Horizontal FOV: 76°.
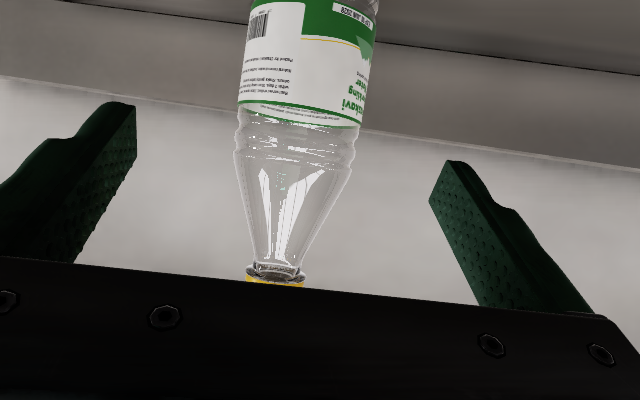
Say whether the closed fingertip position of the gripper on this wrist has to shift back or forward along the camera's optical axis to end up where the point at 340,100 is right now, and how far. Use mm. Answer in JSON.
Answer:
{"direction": "forward", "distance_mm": 39}

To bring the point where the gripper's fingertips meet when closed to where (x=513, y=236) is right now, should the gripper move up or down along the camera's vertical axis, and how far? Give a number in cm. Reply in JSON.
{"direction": "down", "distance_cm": 2.6}

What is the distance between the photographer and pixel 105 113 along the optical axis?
125 millimetres

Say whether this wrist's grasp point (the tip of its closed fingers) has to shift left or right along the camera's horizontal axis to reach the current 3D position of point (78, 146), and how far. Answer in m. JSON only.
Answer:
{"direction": "left", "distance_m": 0.054}

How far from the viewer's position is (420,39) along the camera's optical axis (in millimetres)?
391

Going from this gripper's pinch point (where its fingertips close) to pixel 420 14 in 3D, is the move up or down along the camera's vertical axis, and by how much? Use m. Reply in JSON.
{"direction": "up", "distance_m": 0.135}

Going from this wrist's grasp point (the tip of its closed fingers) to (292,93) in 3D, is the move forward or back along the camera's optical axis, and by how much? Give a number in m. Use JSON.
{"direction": "forward", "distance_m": 0.033}

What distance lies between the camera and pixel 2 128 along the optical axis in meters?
0.481

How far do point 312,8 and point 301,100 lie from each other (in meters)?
0.040

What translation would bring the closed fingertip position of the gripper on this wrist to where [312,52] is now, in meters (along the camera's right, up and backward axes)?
(0.005, 0.050, -0.032)

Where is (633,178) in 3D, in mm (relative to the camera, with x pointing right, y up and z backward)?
(320, 22, -422)

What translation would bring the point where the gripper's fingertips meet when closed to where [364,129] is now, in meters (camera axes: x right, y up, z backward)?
(0.054, 0.056, -0.267)

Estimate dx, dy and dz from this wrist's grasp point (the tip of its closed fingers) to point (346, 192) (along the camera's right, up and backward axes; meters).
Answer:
(0.037, -0.007, -0.297)

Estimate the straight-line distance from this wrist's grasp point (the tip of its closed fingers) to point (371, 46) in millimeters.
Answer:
87

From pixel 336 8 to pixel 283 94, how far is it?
0.147 ft

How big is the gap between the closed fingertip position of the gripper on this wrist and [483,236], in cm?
6.9

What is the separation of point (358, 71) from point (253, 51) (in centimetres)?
5.0

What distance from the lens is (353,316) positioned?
6.5 cm

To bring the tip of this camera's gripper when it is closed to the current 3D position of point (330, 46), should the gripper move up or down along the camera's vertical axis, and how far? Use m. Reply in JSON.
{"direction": "up", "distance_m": 0.053}

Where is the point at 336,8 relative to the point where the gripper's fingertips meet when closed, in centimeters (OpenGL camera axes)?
(1.6, 7.0, -3.2)
